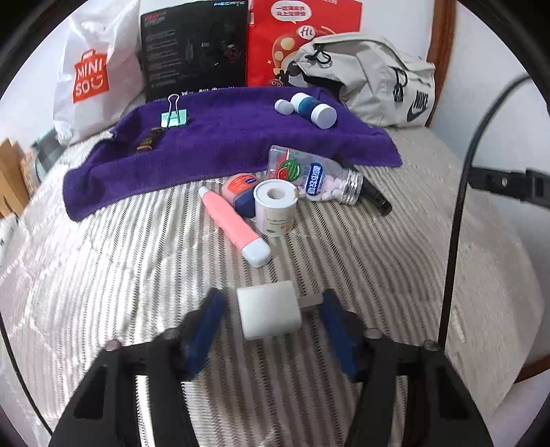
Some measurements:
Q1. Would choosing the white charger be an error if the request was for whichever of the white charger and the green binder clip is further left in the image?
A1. Yes

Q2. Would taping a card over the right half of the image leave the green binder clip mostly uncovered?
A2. Yes

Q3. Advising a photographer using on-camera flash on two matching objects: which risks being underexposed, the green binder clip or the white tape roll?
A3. The green binder clip

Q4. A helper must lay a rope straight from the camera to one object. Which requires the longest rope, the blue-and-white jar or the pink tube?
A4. The blue-and-white jar

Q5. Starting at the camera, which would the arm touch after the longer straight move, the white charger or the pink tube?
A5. The pink tube

